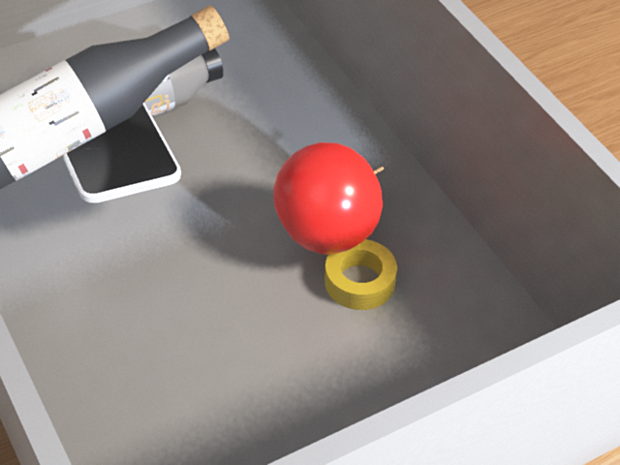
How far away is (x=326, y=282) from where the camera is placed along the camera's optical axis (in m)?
0.889

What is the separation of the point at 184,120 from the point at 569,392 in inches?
17.51

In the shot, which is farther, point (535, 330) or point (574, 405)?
point (535, 330)

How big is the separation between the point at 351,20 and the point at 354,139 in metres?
0.101

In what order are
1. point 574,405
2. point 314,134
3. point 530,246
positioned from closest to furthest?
point 574,405, point 530,246, point 314,134

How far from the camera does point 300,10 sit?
42.99 inches

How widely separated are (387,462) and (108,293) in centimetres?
32.1

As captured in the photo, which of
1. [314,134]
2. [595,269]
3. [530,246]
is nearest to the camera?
[595,269]

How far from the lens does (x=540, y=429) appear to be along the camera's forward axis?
0.723 m

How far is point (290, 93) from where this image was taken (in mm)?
1036

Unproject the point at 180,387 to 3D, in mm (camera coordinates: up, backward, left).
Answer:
(-109, -836, 91)

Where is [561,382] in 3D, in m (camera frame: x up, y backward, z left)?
(-0.087, -0.688, -0.146)

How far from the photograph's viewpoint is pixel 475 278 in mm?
906

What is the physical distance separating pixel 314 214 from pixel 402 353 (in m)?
0.120

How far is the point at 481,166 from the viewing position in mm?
891

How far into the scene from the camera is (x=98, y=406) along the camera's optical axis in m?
0.824

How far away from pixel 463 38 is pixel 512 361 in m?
0.285

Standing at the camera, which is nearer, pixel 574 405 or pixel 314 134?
pixel 574 405

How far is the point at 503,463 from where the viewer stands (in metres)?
0.731

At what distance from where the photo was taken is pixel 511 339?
86.9cm

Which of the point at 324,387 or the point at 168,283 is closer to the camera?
the point at 324,387

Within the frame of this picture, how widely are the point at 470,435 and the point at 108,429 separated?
267 mm

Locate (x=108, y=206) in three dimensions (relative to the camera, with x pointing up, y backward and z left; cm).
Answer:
(2.0, -94.5, 16.0)
